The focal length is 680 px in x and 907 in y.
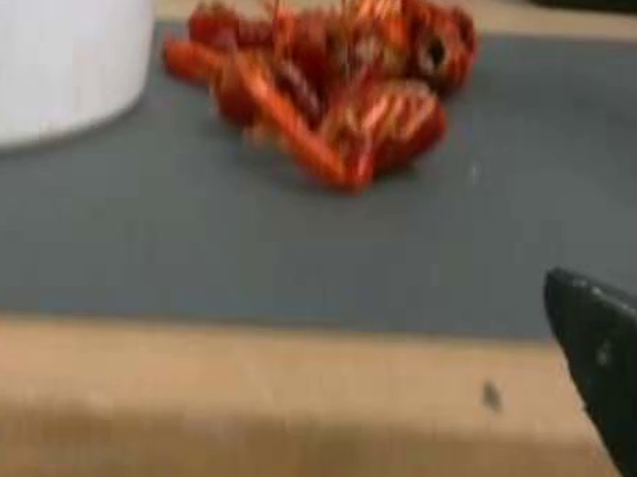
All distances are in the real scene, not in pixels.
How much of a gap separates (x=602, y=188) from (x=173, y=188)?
18.1 cm

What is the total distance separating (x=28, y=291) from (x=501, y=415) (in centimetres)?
13.4

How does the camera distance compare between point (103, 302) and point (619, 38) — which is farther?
point (619, 38)

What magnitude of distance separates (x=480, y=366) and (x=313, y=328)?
0.045m

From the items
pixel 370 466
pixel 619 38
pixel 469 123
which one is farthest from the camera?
pixel 619 38

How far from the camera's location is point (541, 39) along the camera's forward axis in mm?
578

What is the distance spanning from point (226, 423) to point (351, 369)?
0.038 meters

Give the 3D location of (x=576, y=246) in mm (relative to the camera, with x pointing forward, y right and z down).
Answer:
(255, 90, 3)

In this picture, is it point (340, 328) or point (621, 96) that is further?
point (621, 96)

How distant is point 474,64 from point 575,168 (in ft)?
0.560

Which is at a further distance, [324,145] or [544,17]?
[544,17]

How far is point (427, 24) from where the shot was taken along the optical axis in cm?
39.3

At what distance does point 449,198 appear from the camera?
0.281 metres

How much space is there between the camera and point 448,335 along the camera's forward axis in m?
0.199

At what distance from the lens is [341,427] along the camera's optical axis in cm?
16.5

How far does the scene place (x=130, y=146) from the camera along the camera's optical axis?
11.71 inches

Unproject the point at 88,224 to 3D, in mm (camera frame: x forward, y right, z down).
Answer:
(232, -82, -4)

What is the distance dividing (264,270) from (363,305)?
33 mm

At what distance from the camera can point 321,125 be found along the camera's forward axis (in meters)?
0.296

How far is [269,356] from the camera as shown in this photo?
0.182 metres

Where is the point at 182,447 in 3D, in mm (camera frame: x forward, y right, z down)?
(161, -33, 38)

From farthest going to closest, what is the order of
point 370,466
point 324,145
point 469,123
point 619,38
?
point 619,38
point 469,123
point 324,145
point 370,466

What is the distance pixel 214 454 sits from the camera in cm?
16.2
